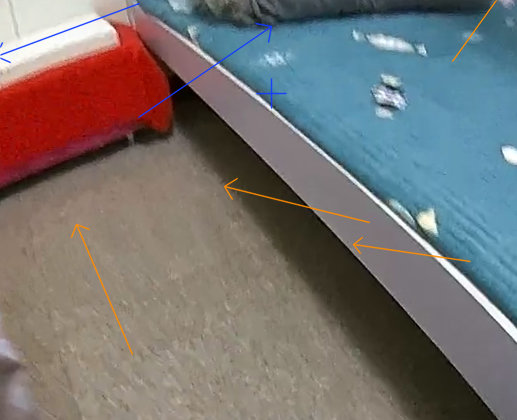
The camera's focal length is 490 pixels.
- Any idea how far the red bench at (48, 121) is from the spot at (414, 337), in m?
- 1.111 metres.
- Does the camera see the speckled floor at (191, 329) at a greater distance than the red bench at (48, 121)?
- No.
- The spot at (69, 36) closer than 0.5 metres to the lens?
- No.
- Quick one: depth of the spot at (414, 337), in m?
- 0.939 metres.
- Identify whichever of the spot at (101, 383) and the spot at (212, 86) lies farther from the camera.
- The spot at (212, 86).
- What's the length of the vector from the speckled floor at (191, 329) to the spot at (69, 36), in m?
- 0.947 metres.
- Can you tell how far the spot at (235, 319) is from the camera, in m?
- 1.005 metres.
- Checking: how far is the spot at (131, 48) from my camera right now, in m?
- 1.326 metres.
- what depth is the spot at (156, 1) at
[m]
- 1.365 metres.
